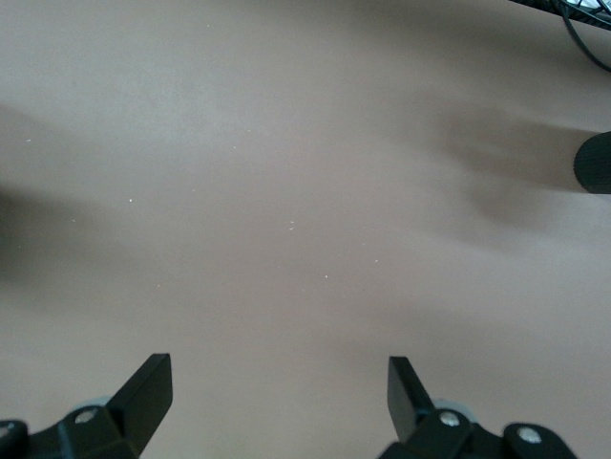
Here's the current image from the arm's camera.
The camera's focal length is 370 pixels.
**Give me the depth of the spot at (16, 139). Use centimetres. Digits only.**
59.1

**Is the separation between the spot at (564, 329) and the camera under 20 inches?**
No.

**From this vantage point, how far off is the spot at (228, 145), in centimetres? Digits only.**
58.7

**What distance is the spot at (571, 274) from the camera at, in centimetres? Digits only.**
60.1

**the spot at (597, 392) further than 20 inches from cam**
Yes.

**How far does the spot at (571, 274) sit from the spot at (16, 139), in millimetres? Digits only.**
930

